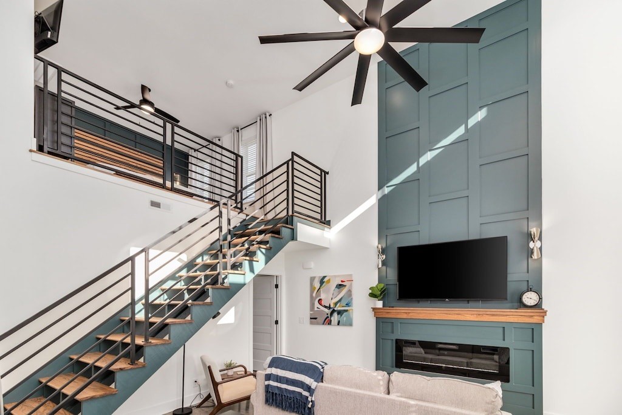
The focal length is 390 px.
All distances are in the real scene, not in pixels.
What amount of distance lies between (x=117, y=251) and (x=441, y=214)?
4266mm

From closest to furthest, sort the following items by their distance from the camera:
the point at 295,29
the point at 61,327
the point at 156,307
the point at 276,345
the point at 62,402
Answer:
the point at 62,402 → the point at 61,327 → the point at 156,307 → the point at 295,29 → the point at 276,345

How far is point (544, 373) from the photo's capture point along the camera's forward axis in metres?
4.36

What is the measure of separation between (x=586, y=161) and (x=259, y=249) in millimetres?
4012

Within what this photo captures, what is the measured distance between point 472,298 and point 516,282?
535mm

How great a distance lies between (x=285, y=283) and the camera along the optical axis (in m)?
7.21

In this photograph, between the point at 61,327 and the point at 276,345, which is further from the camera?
the point at 276,345

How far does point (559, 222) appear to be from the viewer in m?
4.48

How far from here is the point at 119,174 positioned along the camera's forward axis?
16.3 ft

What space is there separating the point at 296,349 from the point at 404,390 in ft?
13.7

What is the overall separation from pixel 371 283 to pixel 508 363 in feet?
6.88

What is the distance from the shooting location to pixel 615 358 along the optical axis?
3.98 metres

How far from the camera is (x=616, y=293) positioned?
4.06m

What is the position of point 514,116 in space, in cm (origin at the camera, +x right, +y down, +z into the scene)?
(258, -115, 493)

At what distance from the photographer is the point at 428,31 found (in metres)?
3.28

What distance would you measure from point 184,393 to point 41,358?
7.27 feet

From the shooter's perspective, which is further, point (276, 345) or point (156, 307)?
point (276, 345)

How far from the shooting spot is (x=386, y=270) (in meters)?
5.84

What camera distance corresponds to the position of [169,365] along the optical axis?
5395mm

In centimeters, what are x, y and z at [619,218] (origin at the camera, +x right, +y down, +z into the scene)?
(328, 12, 413)

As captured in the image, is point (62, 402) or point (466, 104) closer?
point (62, 402)

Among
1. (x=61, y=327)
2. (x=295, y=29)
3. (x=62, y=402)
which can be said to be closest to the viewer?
(x=62, y=402)

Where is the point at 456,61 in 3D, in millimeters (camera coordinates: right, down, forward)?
(2066, -2070, 5523)
